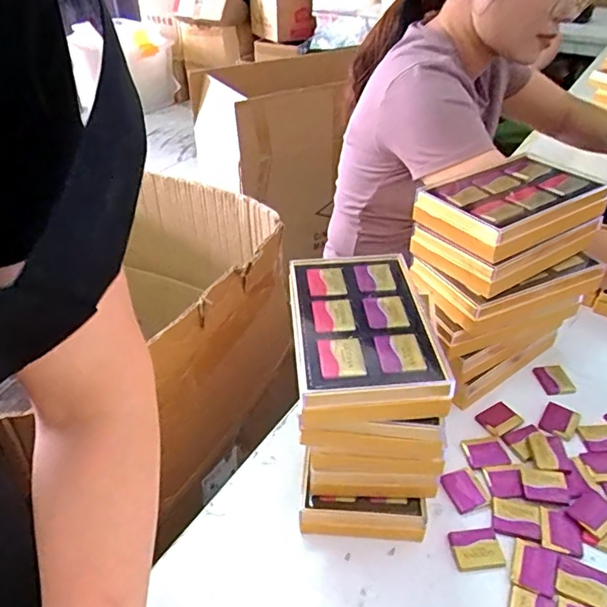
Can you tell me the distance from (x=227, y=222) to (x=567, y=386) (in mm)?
545

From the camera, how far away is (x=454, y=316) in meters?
0.524

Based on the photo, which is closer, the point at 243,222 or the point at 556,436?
the point at 556,436

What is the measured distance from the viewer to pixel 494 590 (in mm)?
419

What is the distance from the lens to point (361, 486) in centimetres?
44.1

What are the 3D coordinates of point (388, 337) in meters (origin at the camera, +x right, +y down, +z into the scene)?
(0.064, 0.025, 0.401)

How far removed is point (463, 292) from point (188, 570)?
0.354 m

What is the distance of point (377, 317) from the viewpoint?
42.6 cm

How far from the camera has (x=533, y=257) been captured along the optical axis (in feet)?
1.688

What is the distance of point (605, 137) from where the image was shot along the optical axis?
875 millimetres

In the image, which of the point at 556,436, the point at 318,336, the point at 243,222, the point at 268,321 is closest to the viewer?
the point at 318,336

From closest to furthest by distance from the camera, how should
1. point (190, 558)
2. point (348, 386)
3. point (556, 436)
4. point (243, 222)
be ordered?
point (348, 386) < point (190, 558) < point (556, 436) < point (243, 222)

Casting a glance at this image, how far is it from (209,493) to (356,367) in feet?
1.295

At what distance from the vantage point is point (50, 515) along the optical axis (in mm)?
308

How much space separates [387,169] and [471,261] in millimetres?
341

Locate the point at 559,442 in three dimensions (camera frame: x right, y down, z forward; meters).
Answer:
(0.254, 0.138, 0.527)

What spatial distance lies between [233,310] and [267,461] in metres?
0.199

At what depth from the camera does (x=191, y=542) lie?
0.465m

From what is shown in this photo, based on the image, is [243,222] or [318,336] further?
[243,222]

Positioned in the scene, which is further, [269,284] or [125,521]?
[269,284]

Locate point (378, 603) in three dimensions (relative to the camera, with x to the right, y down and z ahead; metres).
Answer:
(0.059, 0.235, 0.416)

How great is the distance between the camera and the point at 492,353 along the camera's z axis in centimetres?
57.5

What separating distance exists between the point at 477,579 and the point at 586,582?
0.276 ft
